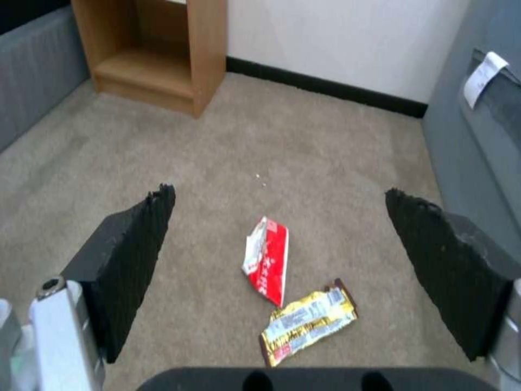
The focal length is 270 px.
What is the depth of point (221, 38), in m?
1.02
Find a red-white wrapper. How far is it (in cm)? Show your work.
Position in the image: (266, 260)
Edge pixels: (244, 259), (286, 263)
Apparent size = √((286 - 244)² + (263 - 259)²) = 42 px
Actual size ≈ 9.4 cm
Depth = focal length · actual size / apparent size = 270 · 9.4 / 42 = 60.4 cm
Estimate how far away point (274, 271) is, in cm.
57.6
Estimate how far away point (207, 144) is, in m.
0.84
